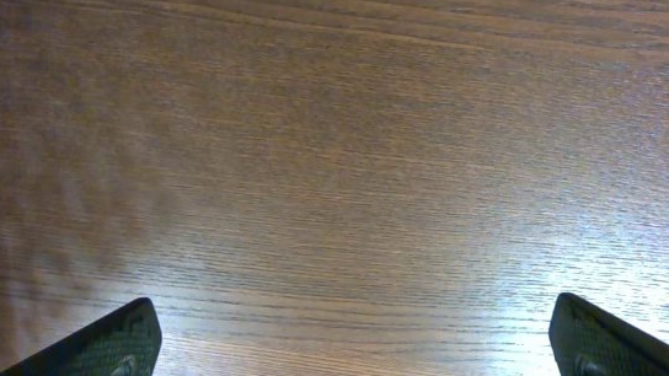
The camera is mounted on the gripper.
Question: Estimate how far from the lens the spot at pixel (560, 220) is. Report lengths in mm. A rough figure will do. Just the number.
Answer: 189

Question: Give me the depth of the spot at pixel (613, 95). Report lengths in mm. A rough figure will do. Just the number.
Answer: 166

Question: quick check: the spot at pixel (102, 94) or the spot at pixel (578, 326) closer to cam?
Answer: spot at pixel (578, 326)

